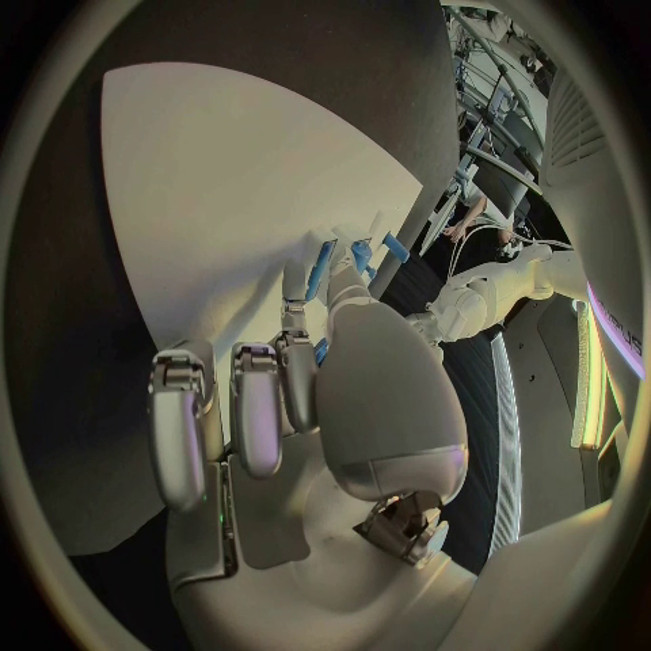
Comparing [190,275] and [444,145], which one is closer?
[190,275]

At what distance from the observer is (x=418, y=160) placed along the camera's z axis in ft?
0.641

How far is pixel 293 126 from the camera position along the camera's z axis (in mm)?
68

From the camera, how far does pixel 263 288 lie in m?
0.128

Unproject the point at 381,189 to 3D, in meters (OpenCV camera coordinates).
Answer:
(0.065, -0.116, 0.168)

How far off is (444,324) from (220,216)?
395mm

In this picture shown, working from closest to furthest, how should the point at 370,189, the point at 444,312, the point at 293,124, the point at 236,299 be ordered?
the point at 293,124
the point at 236,299
the point at 370,189
the point at 444,312

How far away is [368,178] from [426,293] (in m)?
2.014

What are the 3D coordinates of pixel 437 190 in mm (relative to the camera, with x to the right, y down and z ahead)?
(324, -299, 394)

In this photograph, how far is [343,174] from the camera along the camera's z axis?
0.114 metres

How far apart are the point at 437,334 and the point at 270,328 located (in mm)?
356

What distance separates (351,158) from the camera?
0.109m

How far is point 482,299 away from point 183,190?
0.454 metres

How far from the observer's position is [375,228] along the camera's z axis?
0.691 feet

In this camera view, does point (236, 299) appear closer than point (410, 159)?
Yes

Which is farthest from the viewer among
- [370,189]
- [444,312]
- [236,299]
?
[444,312]

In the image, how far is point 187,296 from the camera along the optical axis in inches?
3.13

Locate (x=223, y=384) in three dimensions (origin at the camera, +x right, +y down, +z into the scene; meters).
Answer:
(-0.093, 0.046, 0.159)

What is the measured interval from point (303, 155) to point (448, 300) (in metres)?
0.379

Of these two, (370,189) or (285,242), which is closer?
(285,242)

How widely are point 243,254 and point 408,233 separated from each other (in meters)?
0.460

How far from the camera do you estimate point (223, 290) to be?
0.323 feet

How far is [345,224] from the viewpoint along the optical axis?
0.159 meters
